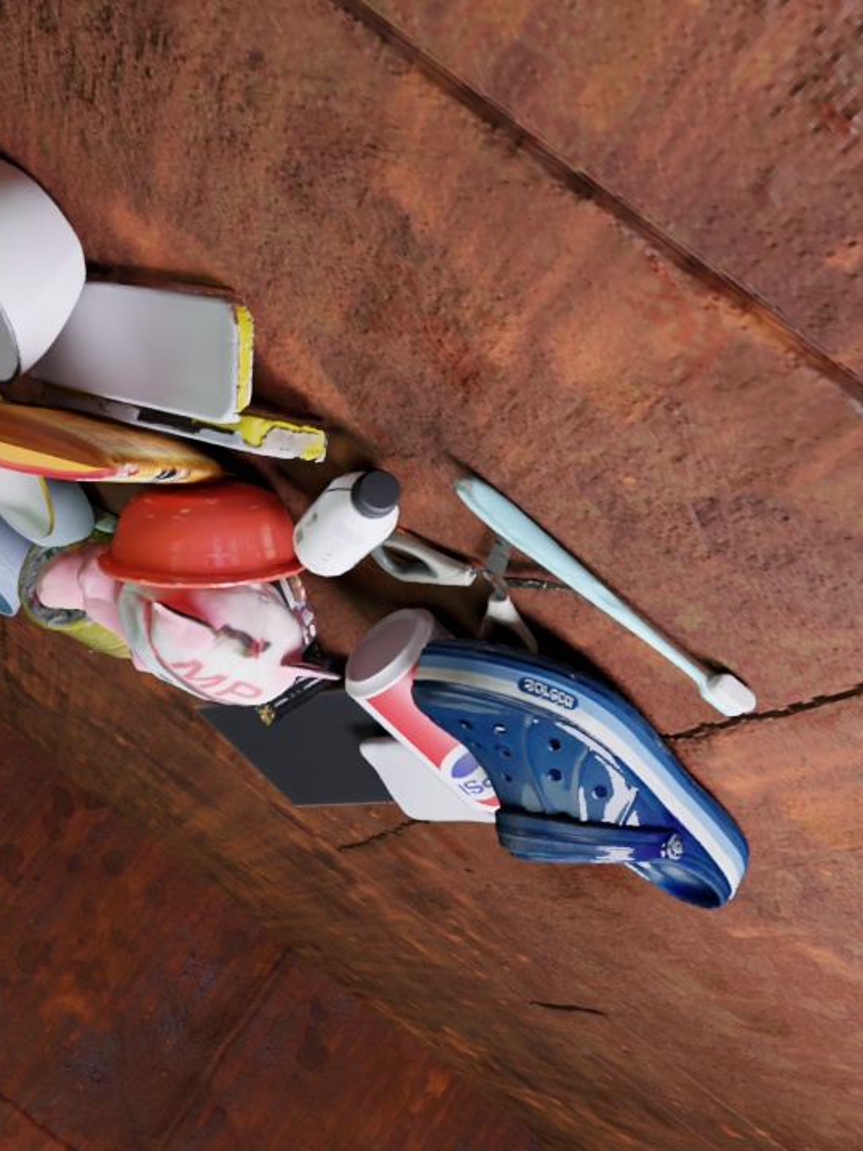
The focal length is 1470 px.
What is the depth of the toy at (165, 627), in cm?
96.5
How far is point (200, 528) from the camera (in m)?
0.860
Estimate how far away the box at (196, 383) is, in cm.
80.2
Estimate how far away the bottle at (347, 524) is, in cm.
79.3
